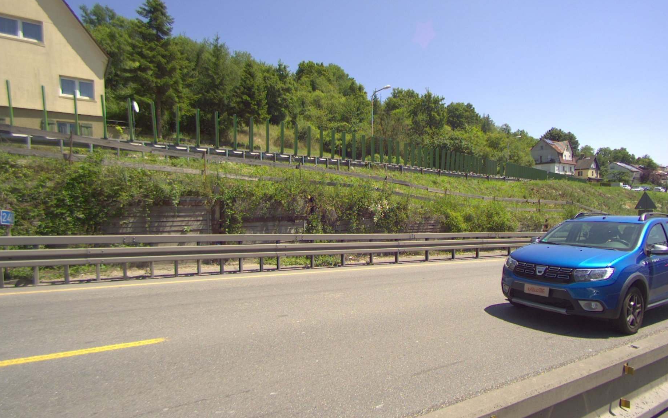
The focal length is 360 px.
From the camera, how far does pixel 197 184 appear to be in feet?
33.4

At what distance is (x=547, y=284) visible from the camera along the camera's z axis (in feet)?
18.5

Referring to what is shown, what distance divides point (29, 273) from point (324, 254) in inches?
273

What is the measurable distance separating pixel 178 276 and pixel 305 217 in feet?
15.2

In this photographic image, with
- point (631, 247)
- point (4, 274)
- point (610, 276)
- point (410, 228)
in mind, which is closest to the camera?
point (610, 276)

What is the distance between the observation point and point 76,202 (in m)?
8.57

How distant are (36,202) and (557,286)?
10.5m

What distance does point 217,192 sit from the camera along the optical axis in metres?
10.2

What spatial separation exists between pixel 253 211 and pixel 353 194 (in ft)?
11.6

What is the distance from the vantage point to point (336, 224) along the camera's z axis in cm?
1217

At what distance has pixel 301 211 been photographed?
11505mm

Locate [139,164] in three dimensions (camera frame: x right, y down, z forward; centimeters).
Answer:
(-504, -112, 944)

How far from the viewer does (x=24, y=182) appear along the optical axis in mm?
8100

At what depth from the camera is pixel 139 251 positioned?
7.84 meters

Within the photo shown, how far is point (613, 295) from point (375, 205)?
8.30 metres

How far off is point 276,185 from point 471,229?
736cm

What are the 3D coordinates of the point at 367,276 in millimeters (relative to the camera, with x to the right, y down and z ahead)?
(801, 1554, 8480)

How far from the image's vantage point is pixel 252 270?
29.2 feet

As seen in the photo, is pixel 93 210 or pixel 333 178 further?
pixel 333 178

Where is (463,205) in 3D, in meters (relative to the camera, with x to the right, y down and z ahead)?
(5.86, -0.16, 16.01)

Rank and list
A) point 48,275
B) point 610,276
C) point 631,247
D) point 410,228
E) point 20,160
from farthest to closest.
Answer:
1. point 410,228
2. point 20,160
3. point 48,275
4. point 631,247
5. point 610,276

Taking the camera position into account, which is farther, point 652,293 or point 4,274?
point 4,274

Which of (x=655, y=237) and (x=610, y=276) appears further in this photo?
(x=655, y=237)
